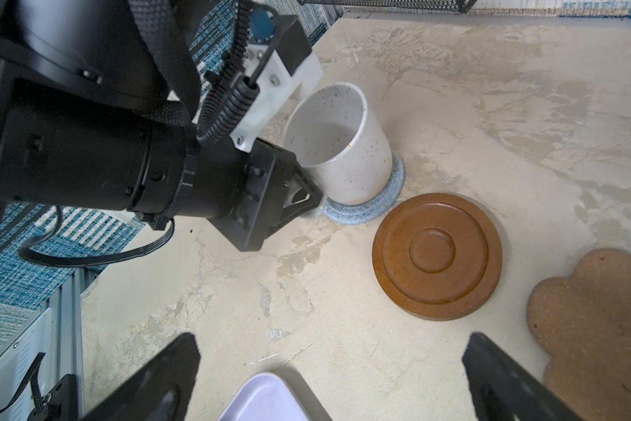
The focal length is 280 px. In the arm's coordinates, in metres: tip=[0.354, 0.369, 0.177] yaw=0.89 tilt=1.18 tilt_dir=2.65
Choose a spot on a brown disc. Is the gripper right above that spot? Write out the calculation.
Brown disc: pixel (438, 246)
Spot straight below the gripper: (417, 392)
Error right in the image ≈ 0.041 m
Error up in the image ≈ 0.100 m
Image right, in the arm's axes = (cos(yaw), sin(yaw)) = (cos(0.89), sin(0.89)) = (0.629, 0.777)
Image up, in the arm's axes = (-sin(yaw), cos(yaw)) = (-0.777, 0.629)
Move = error right × image right + error up × image up = 0.041 × (0.629, 0.777) + 0.100 × (-0.777, 0.629) = (-0.052, 0.095) m
Goal = tip + move = (0.354, 0.369) + (-0.052, 0.095) = (0.302, 0.464) m
Distance to move = √((-0.052)² + 0.095²) = 0.108 m
Lined up (within 0.02 m)? 0.108 ≥ 0.02, so no
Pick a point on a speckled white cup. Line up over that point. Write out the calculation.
Speckled white cup: pixel (342, 172)
Spot straight below the gripper: (417, 392)
Error right in the image ≈ -0.021 m
Error up in the image ≈ 0.149 m
Image right, in the arm's axes = (cos(yaw), sin(yaw)) = (cos(0.89), sin(0.89)) = (0.629, 0.777)
Image up, in the arm's axes = (-sin(yaw), cos(yaw)) = (-0.777, 0.629)
Move = error right × image right + error up × image up = -0.021 × (0.629, 0.777) + 0.149 × (-0.777, 0.629) = (-0.129, 0.077) m
Goal = tip + move = (0.354, 0.369) + (-0.129, 0.077) = (0.225, 0.446) m
Distance to move = √((-0.129)² + 0.077²) = 0.150 m
Lined up to begin with (within 0.02 m)? 0.150 ≥ 0.02, so no
